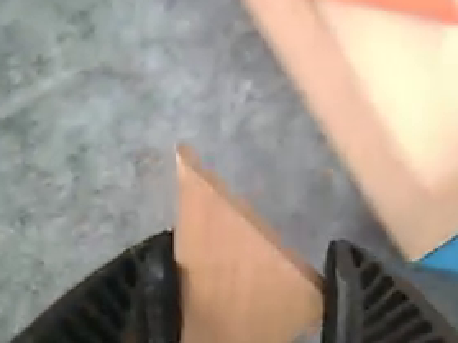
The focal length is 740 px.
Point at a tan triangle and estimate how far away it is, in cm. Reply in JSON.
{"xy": [251, 297], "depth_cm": 12.2}
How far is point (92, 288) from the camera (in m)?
0.11
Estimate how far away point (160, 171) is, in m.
0.15
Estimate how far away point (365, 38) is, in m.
0.15
